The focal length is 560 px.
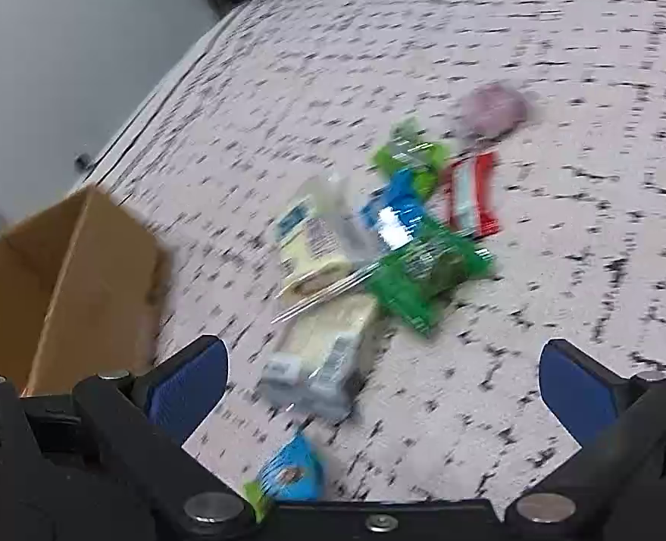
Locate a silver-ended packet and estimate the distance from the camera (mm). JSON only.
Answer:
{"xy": [320, 354], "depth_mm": 307}

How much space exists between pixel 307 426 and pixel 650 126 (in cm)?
27.2

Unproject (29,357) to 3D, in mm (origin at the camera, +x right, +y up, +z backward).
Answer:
(-278, -85, -463)

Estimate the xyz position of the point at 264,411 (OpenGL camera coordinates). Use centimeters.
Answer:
(-4.2, -8.5, -33.3)

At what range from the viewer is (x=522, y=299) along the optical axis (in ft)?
0.944

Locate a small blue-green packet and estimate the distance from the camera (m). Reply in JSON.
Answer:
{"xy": [290, 471], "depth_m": 0.273}

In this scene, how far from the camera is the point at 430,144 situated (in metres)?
0.358

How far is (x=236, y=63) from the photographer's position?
60.0 cm

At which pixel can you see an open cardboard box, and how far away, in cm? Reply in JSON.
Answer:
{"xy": [63, 293], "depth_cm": 34.8}

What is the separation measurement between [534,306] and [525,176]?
3.61 inches

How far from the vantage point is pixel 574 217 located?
0.972ft

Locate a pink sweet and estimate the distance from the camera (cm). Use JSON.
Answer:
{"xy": [491, 107], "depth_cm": 35.0}

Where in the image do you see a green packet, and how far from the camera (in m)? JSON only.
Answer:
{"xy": [426, 274], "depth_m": 0.290}

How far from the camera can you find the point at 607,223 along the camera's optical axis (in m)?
0.285

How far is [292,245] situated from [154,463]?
27.9 cm

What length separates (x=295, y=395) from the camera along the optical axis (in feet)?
1.016

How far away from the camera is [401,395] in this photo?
0.294m

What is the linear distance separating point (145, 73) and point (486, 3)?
138.1cm

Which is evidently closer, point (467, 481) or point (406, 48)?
point (467, 481)

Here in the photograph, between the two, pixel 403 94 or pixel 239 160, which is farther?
pixel 239 160

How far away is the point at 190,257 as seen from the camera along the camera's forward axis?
1.506ft

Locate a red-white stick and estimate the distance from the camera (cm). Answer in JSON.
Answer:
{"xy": [472, 202], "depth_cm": 32.2}

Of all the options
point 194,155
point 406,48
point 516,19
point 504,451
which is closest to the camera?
point 504,451
